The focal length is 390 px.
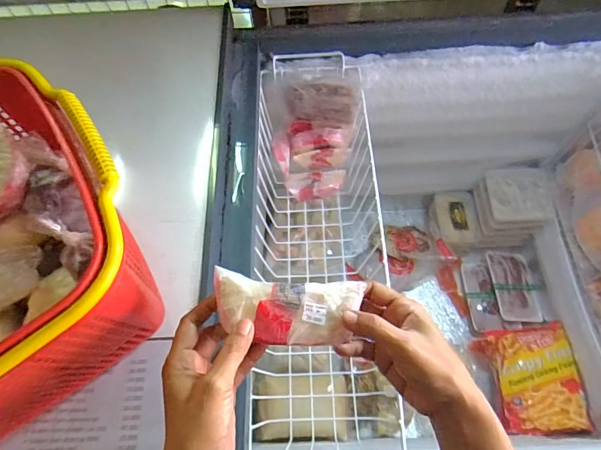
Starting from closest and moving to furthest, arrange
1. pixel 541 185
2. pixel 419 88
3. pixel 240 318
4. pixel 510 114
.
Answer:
pixel 240 318, pixel 419 88, pixel 510 114, pixel 541 185

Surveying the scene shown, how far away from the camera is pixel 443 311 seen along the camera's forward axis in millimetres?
1270

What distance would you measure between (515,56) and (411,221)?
0.719m

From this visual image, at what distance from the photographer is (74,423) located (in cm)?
43.0

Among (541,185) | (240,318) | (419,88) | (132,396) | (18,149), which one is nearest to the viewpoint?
(240,318)

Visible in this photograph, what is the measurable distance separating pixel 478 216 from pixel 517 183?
15.2 centimetres

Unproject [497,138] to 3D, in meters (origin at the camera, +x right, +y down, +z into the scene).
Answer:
(0.532, -0.234, 1.050)

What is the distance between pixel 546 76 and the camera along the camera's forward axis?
2.694 feet

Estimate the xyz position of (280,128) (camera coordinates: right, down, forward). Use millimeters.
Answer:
(-46, -217, 871)

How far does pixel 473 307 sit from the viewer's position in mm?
1223

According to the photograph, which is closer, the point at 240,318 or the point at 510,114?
the point at 240,318

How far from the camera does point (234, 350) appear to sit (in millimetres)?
310

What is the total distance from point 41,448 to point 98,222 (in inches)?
12.03

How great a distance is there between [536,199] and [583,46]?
0.460 meters

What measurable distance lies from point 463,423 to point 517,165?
99.8cm

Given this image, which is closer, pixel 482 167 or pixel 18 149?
pixel 18 149

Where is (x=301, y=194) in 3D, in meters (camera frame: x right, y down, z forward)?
(0.002, -0.066, 0.846)

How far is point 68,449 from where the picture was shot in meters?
0.418

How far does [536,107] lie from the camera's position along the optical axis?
3.044ft

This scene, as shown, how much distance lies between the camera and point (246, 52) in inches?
29.83

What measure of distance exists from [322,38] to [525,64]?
1.368 ft

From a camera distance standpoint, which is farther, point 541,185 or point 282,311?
point 541,185

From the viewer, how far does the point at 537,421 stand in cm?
99.3
